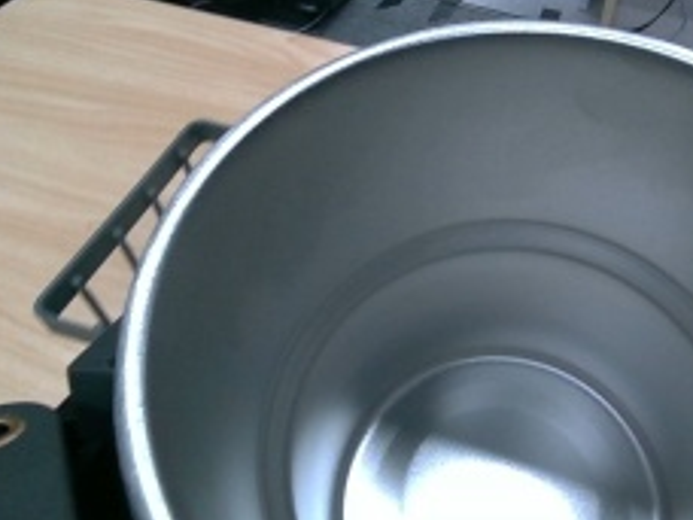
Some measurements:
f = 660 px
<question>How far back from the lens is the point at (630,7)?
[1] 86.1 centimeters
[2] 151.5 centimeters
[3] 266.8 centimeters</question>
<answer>[2] 151.5 centimeters</answer>
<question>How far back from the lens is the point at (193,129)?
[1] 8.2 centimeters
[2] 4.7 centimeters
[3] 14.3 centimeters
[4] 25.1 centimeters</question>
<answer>[4] 25.1 centimeters</answer>
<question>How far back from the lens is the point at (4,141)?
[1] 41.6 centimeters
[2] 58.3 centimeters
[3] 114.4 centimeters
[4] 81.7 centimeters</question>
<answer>[1] 41.6 centimeters</answer>
